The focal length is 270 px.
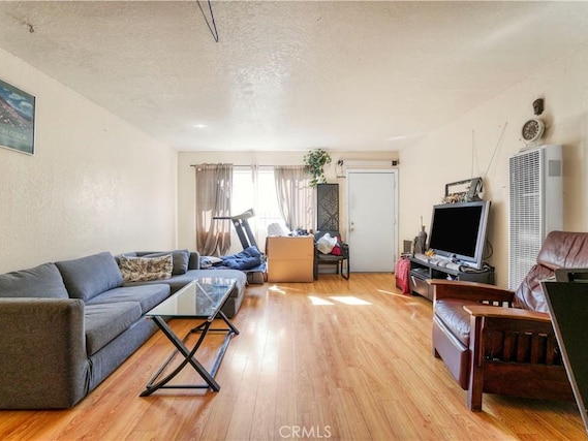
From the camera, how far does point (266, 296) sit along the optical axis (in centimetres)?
382

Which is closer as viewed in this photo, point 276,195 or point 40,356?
point 40,356

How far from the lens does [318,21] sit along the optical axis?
175 centimetres

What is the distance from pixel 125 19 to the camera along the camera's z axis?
171 centimetres

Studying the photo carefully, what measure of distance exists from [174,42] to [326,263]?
13.4ft

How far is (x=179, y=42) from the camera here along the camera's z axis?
1966 millimetres

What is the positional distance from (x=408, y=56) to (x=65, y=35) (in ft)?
8.33

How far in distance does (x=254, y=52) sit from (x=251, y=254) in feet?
10.2

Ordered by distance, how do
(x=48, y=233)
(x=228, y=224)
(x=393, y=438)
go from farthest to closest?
(x=228, y=224)
(x=48, y=233)
(x=393, y=438)

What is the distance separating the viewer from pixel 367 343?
243cm

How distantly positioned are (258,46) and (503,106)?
2.57 metres

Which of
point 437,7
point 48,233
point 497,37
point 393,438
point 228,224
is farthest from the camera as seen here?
point 228,224

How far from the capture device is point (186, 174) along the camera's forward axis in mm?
5417

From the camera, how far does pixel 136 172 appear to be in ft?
12.9

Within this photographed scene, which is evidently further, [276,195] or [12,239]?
[276,195]

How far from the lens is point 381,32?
1.86m

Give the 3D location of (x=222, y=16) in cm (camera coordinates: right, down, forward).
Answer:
(-45, -130, 169)

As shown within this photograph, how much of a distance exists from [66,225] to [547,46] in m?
4.42

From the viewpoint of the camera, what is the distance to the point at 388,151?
215 inches

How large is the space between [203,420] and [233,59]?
2.53 m

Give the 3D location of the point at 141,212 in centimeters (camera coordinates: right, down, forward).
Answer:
(-232, -12, 402)

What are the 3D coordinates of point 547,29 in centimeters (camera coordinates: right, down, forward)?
(172, -130, 185)

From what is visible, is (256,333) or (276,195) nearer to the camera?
(256,333)
